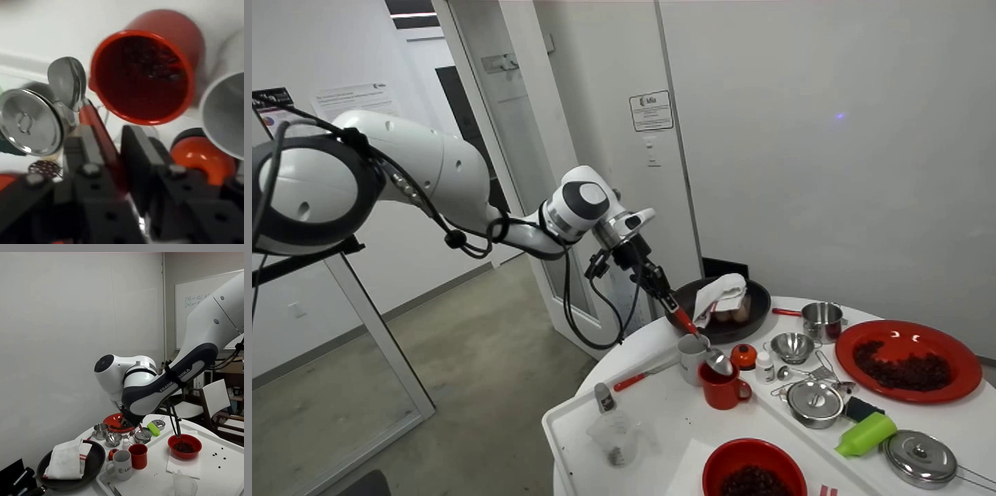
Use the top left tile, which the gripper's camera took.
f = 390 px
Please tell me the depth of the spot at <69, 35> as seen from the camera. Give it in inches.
around 17.3in

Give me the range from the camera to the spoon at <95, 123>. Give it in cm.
around 17.9cm

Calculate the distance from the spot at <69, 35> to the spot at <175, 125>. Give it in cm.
around 15.5cm

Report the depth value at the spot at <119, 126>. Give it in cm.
around 47.9cm

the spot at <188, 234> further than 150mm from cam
no

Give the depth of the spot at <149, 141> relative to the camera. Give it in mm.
around 160mm

